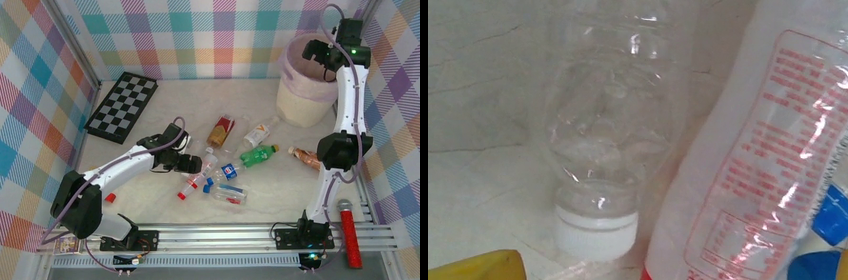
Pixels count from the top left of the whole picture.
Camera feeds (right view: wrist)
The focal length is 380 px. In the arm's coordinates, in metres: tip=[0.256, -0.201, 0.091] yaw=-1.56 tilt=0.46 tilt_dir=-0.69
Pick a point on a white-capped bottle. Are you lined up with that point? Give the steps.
White-capped bottle: pixel (607, 90)
Spot straight below the gripper: (641, 211)
Error right in the image ≈ -0.008 m
Error up in the image ≈ 0.044 m
Image right, in the arm's axes = (cos(yaw), sin(yaw)) = (cos(-1.56), sin(-1.56)) = (0.011, -1.000)
Image up, in the arm's axes = (-sin(yaw), cos(yaw)) = (1.000, 0.011)
Move = error right * image right + error up * image up = -0.008 * (0.011, -1.000) + 0.044 * (1.000, 0.011) = (0.044, 0.008) m
Target = tip + move = (0.256, -0.201) + (0.044, 0.008) = (0.300, -0.193) m
Length of the move = sqrt(0.044^2 + 0.008^2) = 0.045 m
Lined up (within 0.02 m)? 0.045 >= 0.02, so no
